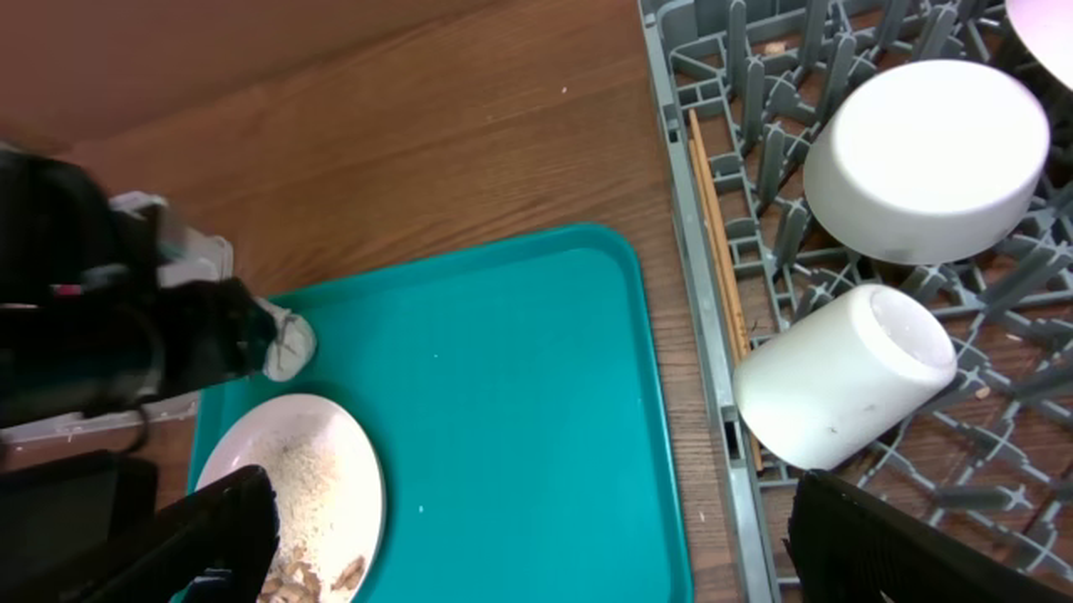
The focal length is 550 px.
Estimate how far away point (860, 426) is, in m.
0.26
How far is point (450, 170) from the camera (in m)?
0.51
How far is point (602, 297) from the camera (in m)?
0.42
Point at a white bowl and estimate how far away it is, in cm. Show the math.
Pixel: (926, 158)
Edge pixels: (888, 261), (961, 61)
Size in the image = √((961 - 888)² + (261 - 61)²) = 213 px
True size ≈ 11.2 cm
Distance from the camera = focal length · true size / size in the image = 550 · 11.2 / 213 = 28.9 cm
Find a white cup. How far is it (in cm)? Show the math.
Pixel: (832, 382)
Edge pixels: (756, 435), (929, 314)
Size in the image = √((929 - 756)² + (435 - 314)²) = 211 px
True size ≈ 9.9 cm
Distance from the camera = focal length · true size / size in the image = 550 · 9.9 / 211 = 25.8 cm
